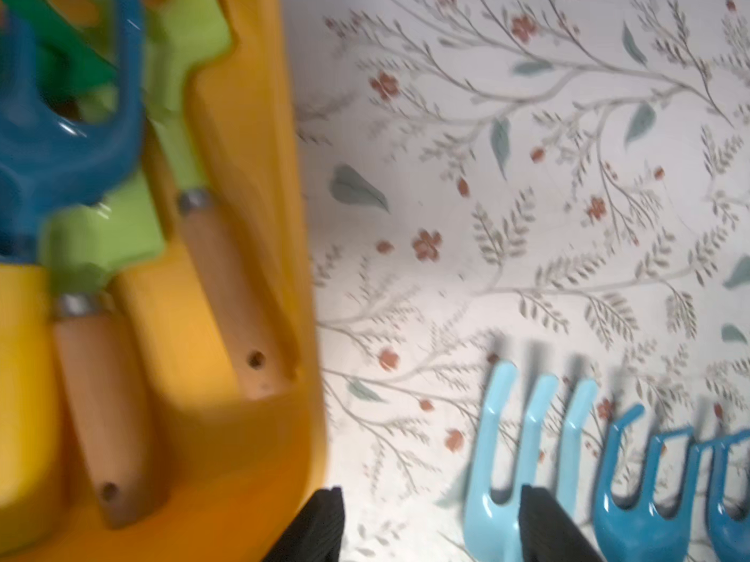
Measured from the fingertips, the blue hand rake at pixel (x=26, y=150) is 0.188 meters away.
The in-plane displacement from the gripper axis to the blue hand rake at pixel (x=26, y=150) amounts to 0.151 meters left and 0.075 meters up.
